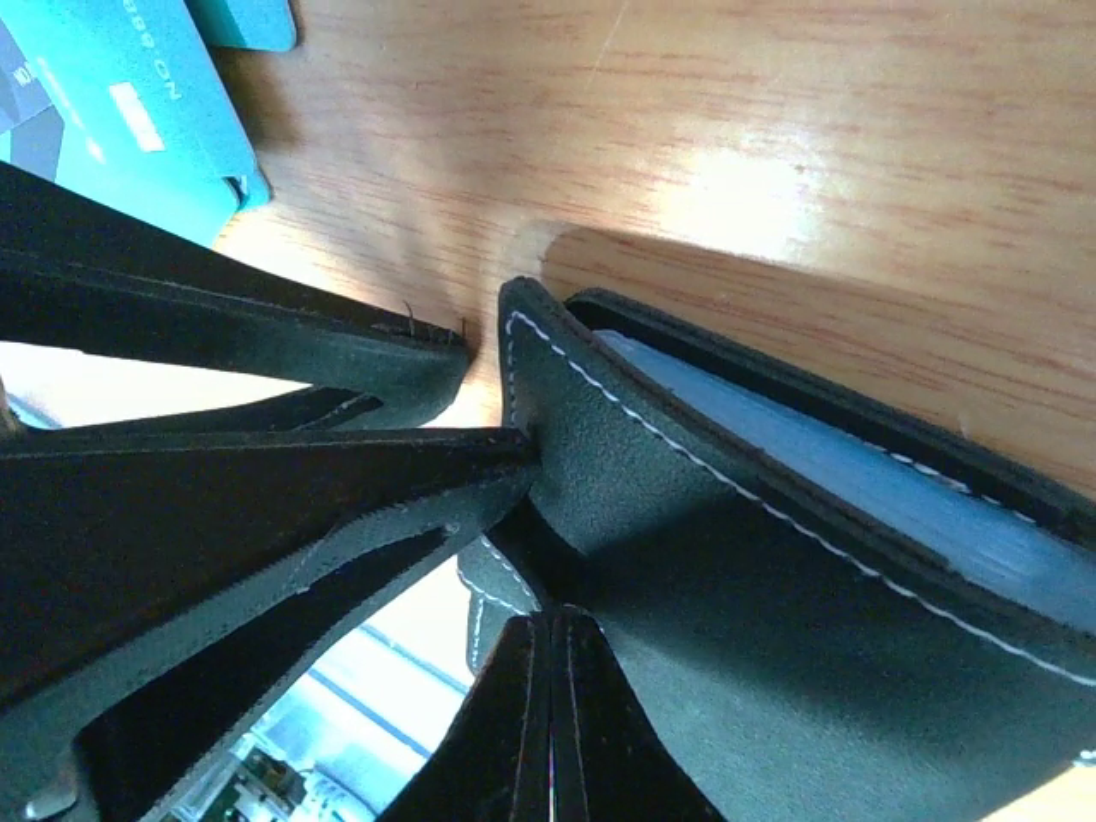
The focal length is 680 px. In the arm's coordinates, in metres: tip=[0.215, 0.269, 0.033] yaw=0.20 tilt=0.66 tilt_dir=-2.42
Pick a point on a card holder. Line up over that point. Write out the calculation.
Card holder: pixel (834, 658)
Spot straight below the gripper: (582, 595)
Gap right in the image ≈ 0.032 m
Gap up in the image ≈ 0.019 m (as if seen from straight overhead; perspective puts the point's pixel below the landing spot)
Image right, in the arm's axes = (cos(yaw), sin(yaw)) = (cos(0.20), sin(0.20)) = (0.980, 0.199)
Image up, in the arm's axes = (-sin(yaw), cos(yaw)) = (-0.199, 0.980)
Move = gap right * image right + gap up * image up = 0.032 * (0.980, 0.199) + 0.019 * (-0.199, 0.980) = (0.028, 0.025) m
Target = tip + move = (0.215, 0.269) + (0.028, 0.025) = (0.243, 0.294) m
Length of the move = sqrt(0.028^2 + 0.025^2) = 0.038 m
Already lined up (within 0.02 m)? 0.038 >= 0.02, so no
